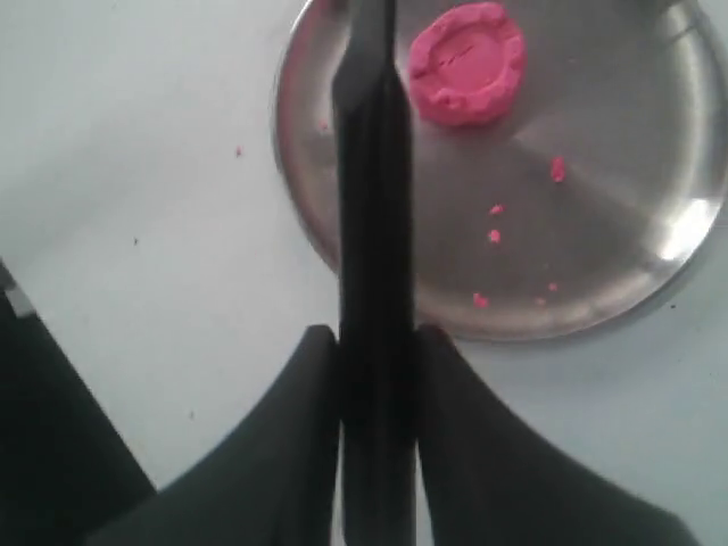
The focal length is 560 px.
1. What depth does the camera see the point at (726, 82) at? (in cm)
Approximately 32.7 cm.
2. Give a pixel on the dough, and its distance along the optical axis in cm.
(466, 63), 31.8 cm
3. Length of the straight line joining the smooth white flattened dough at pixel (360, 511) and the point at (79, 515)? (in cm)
Can't see any smooth white flattened dough.
